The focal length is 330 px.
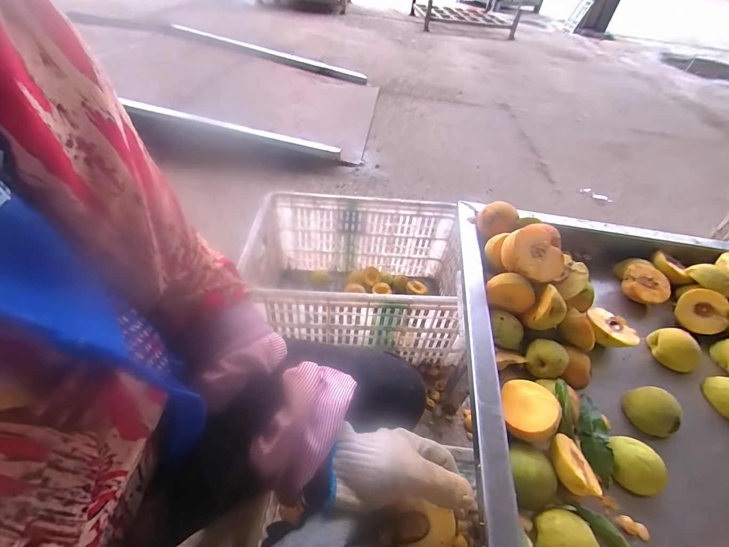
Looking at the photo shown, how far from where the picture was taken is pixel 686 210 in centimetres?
133.0

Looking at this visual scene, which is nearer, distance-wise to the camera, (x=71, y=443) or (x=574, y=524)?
(x=71, y=443)

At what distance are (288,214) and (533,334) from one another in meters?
0.682

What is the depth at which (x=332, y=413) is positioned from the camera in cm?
26.2

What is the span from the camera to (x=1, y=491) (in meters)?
0.133

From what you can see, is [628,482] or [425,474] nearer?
[425,474]

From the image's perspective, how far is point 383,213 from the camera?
88.5 centimetres

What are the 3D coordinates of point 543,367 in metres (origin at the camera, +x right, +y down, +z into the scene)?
(0.204, 0.107, 0.378)

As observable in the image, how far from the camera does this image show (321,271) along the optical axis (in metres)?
1.022

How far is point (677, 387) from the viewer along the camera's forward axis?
1.343 ft

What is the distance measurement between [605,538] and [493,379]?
0.499 ft

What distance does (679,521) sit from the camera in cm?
30.7

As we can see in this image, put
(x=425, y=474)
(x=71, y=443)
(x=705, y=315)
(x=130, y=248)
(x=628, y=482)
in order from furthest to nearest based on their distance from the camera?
(x=705, y=315) > (x=628, y=482) > (x=425, y=474) > (x=130, y=248) > (x=71, y=443)

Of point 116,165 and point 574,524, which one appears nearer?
point 116,165

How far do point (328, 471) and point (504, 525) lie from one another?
0.138 metres

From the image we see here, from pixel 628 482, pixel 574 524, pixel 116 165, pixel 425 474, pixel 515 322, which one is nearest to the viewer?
pixel 116 165

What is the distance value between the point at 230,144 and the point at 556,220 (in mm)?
1492

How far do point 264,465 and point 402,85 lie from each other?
9.034 ft

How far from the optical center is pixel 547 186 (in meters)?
1.554

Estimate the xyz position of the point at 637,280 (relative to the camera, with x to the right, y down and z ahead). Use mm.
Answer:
(403, 10, 488)

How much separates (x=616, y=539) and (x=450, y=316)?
1.368ft

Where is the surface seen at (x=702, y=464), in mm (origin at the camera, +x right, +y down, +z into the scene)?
(352, 199, 345)

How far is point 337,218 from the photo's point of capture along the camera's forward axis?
908 mm
